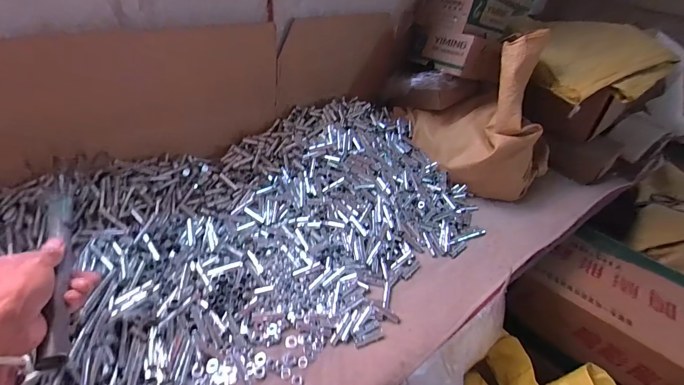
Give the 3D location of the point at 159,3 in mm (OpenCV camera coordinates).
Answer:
(-263, -272, 460)

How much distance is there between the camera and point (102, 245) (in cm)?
43.7

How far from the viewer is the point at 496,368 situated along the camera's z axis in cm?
63.3

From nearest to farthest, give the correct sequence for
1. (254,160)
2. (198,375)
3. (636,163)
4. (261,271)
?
(198,375), (261,271), (254,160), (636,163)

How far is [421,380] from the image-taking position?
1.490 ft

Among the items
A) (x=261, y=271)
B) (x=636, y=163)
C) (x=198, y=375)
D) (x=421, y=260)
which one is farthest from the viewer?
(x=636, y=163)

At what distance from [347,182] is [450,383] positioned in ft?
1.155

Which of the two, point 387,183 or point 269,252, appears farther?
point 387,183

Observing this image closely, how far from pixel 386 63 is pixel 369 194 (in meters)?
0.352

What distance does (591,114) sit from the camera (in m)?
0.659

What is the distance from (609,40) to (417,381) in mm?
761

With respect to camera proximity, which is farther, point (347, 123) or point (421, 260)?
point (347, 123)

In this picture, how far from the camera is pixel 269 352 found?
0.417 m

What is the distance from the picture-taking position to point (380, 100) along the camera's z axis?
792 millimetres

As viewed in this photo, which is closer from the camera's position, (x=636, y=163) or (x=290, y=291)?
(x=290, y=291)

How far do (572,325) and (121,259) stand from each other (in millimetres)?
851

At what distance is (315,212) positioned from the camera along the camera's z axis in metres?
0.542

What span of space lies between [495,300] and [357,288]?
0.238 m

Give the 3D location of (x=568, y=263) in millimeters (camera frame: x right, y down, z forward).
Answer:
(534, 168, 754)

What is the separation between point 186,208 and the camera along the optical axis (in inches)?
21.04

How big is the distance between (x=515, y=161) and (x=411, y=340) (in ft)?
1.354

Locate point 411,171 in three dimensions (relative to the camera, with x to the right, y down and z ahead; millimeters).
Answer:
(142, -43, 648)

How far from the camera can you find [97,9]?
1.386ft
